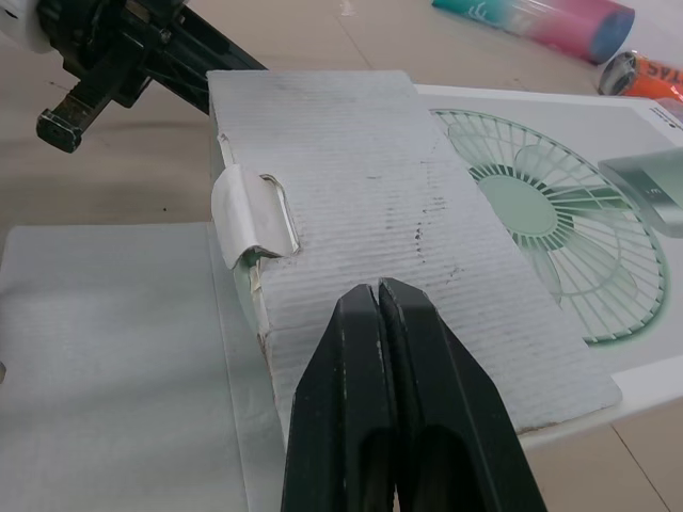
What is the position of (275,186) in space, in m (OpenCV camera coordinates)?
(-0.020, -0.023, 0.122)

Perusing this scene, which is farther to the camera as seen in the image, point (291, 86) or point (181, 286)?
point (181, 286)

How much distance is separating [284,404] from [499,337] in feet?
0.187

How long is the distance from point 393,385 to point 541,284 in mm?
74

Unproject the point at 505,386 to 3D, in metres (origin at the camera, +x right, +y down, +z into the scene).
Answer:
(0.038, 0.029, 0.097)

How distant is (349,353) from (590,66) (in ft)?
1.928

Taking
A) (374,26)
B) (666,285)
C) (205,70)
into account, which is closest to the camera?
(666,285)

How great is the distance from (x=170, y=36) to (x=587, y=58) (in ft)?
1.701

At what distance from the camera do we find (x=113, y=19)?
15.5cm

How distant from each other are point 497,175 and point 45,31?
17.7 centimetres

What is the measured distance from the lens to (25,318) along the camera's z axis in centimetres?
16.0

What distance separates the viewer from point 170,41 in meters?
0.166

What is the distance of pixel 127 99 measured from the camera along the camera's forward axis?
0.175 meters

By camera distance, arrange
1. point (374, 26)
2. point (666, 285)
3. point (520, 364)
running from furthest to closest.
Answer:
1. point (374, 26)
2. point (666, 285)
3. point (520, 364)

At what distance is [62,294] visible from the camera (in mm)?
169

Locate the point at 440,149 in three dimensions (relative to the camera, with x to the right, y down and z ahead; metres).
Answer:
(0.034, -0.040, 0.146)

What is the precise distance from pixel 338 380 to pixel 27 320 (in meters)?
0.154

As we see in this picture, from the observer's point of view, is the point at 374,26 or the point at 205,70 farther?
the point at 374,26

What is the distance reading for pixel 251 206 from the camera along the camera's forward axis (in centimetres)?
11.2

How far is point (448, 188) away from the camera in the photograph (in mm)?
135

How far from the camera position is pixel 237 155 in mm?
128

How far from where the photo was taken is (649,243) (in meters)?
0.148
